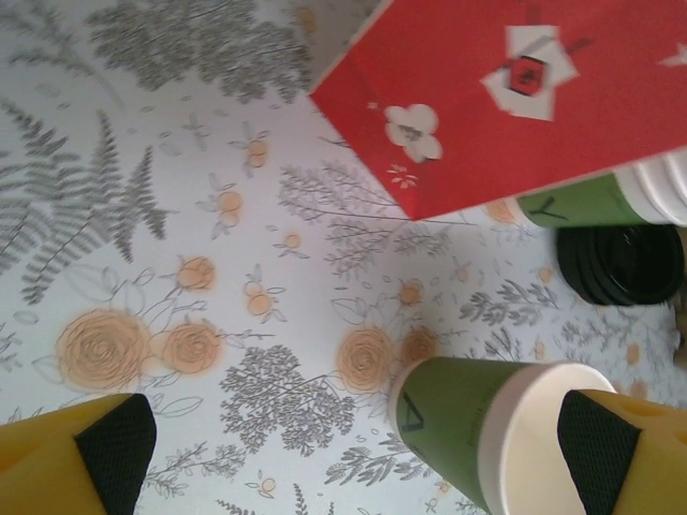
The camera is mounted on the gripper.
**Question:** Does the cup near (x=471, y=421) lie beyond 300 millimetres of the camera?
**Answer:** Nope.

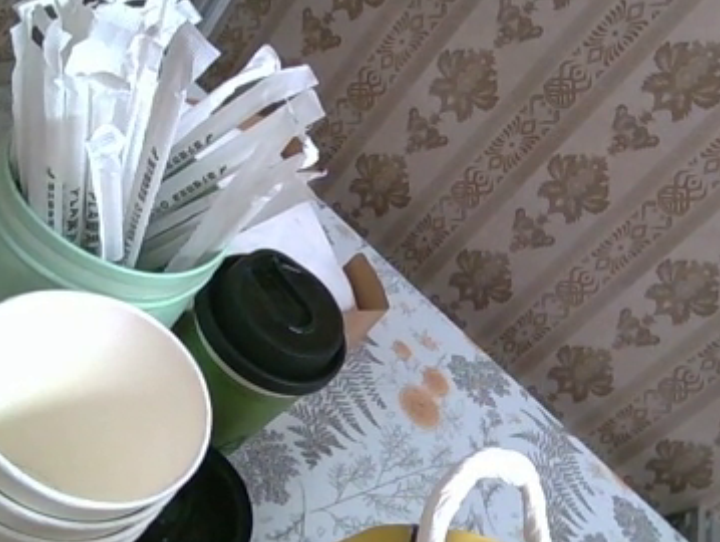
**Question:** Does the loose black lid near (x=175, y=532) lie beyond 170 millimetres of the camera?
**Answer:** Yep.

